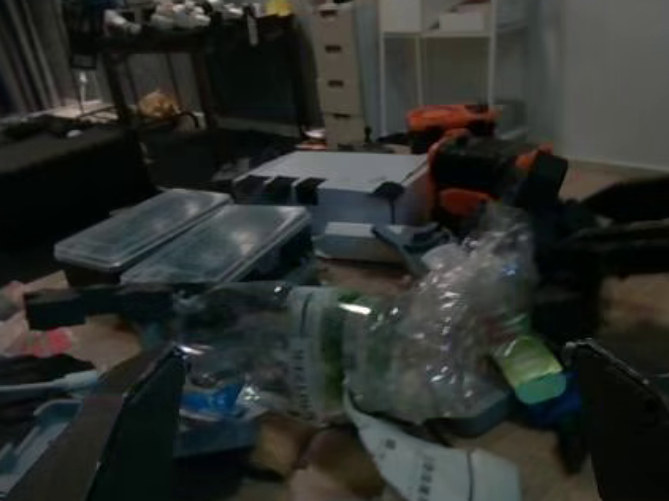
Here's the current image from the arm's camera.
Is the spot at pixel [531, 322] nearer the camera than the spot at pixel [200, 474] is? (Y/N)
N
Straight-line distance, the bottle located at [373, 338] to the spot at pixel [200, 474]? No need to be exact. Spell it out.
five inches
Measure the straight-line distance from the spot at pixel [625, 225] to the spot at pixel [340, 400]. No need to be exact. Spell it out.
eight inches
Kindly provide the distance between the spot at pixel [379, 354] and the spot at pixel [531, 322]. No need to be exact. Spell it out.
four inches
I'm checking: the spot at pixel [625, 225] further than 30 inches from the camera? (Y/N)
N
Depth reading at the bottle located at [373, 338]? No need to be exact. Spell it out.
thirteen inches
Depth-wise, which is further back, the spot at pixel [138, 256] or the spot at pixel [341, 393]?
the spot at pixel [138, 256]
